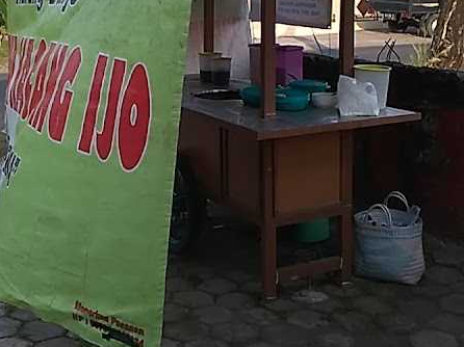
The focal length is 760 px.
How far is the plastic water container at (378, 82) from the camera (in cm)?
436.3
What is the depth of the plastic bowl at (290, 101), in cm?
425.2
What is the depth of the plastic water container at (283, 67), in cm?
506.2
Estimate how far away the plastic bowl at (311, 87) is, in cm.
450.0
